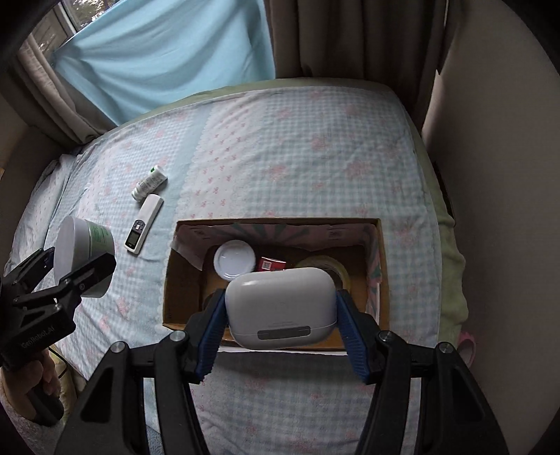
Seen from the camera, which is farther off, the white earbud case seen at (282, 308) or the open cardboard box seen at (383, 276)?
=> The open cardboard box.
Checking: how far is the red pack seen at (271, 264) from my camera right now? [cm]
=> Approximately 33.8 cm.
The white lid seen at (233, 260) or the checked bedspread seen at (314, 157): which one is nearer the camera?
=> The white lid.
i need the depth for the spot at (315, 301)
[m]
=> Approximately 0.097 m.
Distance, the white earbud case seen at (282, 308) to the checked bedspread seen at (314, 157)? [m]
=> Approximately 0.406 m.
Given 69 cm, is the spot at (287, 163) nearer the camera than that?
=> Yes.
